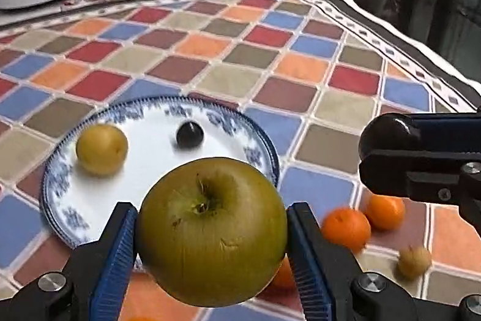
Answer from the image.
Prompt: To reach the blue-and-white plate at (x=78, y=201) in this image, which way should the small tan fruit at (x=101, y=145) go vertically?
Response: down

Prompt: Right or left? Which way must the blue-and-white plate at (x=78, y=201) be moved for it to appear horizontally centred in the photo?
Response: right

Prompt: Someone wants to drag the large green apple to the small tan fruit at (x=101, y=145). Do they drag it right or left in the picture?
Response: left

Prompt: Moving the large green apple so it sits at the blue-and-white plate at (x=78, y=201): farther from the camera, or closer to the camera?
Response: farther

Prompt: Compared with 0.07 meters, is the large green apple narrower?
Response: yes

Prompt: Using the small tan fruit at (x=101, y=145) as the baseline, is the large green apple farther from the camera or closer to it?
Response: closer

